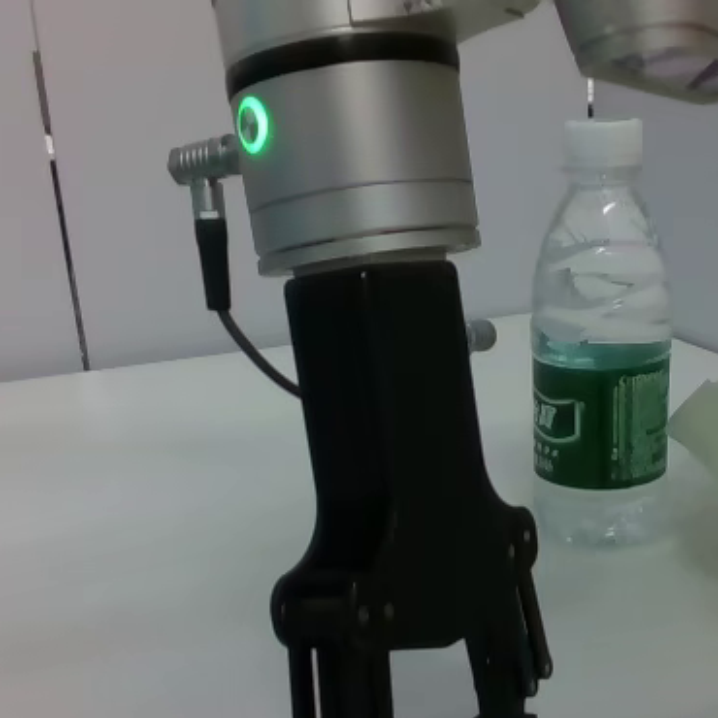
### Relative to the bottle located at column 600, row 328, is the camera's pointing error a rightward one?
no

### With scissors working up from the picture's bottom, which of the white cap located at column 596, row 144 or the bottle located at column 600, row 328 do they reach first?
the bottle

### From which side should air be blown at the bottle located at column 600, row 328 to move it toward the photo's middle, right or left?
right

